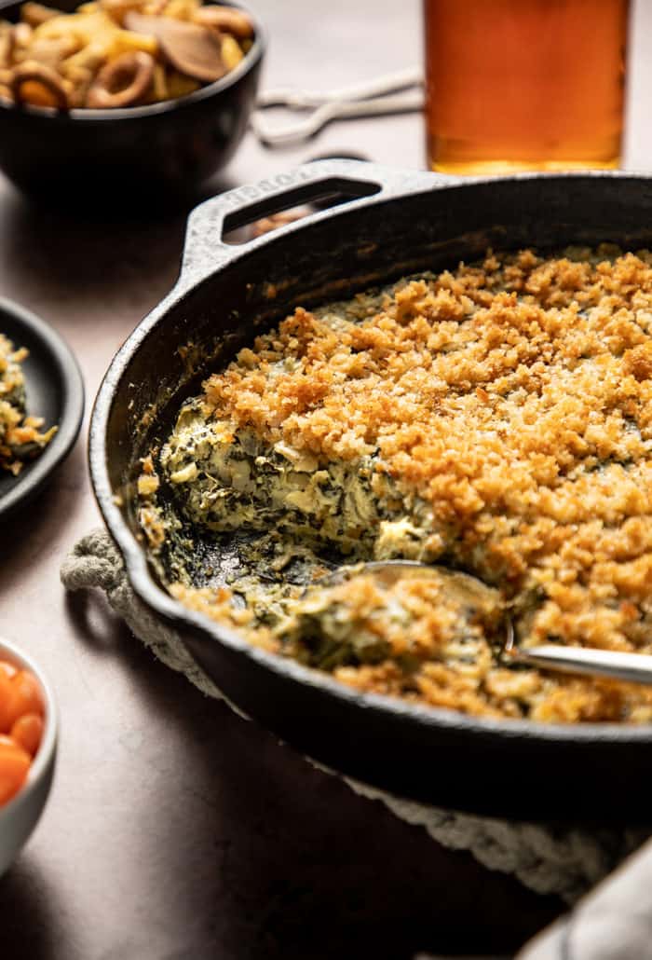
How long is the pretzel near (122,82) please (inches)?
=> 1.4
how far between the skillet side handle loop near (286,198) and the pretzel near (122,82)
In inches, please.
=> 6.3
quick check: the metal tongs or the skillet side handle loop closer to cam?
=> skillet side handle loop
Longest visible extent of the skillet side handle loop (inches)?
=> 4.2
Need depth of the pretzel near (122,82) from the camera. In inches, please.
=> 33.0
